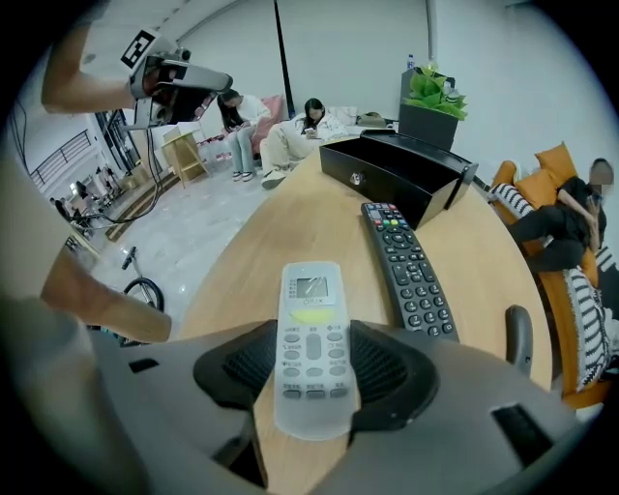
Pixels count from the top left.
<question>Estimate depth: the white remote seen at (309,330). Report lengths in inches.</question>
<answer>3.8 in</answer>
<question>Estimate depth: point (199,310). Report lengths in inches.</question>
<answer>5.1 in</answer>
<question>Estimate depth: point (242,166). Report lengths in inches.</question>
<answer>56.9 in</answer>
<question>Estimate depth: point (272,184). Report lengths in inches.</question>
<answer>48.9 in</answer>
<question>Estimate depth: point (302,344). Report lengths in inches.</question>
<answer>3.6 in</answer>
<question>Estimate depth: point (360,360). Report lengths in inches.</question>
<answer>3.0 in</answer>
